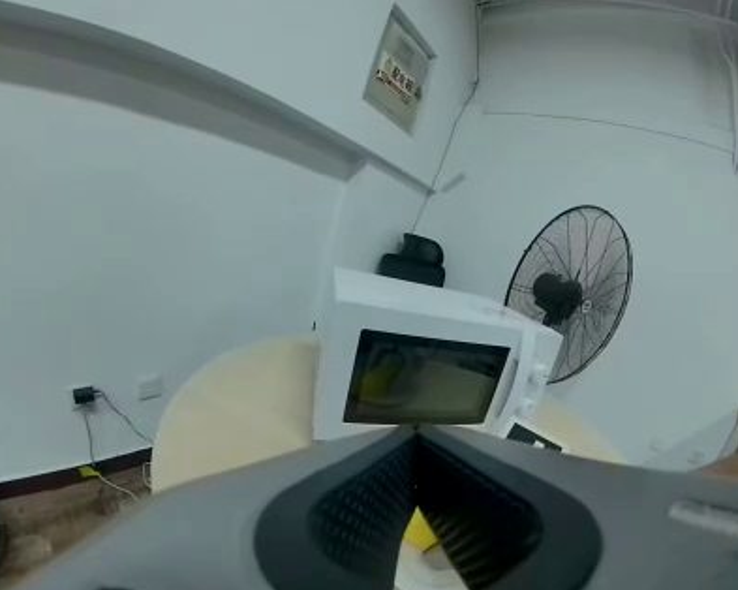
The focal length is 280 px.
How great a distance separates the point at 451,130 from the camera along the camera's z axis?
1.699 meters

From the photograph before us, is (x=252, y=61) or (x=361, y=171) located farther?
(x=361, y=171)

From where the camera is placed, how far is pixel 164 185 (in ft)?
2.687

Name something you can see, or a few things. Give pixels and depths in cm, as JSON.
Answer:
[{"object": "corn cob", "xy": [417, 528], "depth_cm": 28.7}]

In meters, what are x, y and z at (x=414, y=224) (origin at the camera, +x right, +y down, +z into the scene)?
(0.288, -0.461, 1.792)

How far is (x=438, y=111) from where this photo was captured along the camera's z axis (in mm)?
1536

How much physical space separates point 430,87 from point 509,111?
0.560 metres

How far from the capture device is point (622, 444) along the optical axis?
1163mm

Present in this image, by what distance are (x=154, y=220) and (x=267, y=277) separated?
1.691ft

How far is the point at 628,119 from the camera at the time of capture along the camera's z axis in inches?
42.00

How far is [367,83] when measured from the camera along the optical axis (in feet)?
3.670

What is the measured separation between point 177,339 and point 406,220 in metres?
1.364

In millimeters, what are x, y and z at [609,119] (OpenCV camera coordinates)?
(1364, -1042, 1134)

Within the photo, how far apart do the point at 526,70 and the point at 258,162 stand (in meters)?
1.787

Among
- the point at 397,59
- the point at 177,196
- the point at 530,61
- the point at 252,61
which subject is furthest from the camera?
the point at 530,61

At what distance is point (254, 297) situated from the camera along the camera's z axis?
122.3 cm

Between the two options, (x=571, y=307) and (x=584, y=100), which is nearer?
(x=571, y=307)

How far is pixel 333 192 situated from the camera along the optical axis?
4.493ft
